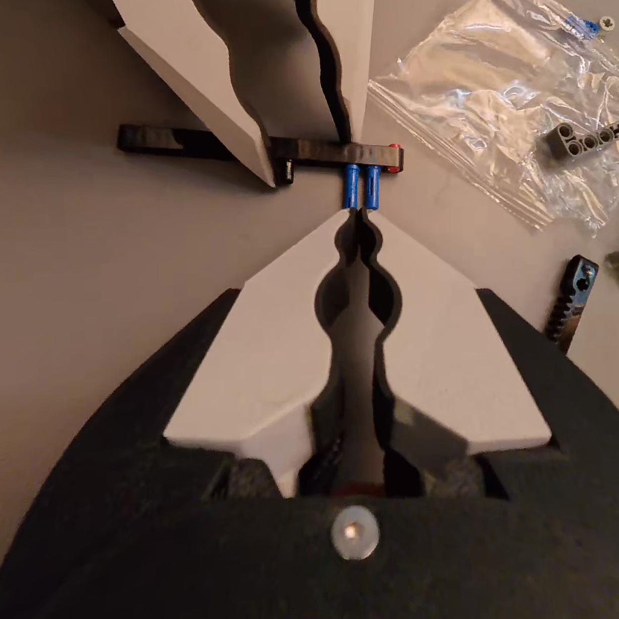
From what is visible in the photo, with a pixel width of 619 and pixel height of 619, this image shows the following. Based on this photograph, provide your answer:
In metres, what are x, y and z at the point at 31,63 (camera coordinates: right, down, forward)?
(-0.101, -0.092, 0.153)

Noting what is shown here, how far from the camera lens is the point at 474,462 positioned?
0.062 metres

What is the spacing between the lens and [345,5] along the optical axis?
0.107 metres

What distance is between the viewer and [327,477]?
0.147m

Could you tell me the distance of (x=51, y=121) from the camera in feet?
0.499

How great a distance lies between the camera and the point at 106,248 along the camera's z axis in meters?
0.151

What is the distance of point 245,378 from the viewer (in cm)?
7.8

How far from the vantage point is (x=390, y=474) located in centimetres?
14.7

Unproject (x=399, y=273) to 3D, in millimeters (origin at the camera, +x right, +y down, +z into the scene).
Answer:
(23, -10, 98)

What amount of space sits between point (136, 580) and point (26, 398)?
11.8 centimetres

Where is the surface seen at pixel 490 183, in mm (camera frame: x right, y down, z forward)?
(74, -51, 150)

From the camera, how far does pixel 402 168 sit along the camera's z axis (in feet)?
0.485

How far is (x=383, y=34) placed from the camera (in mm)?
153
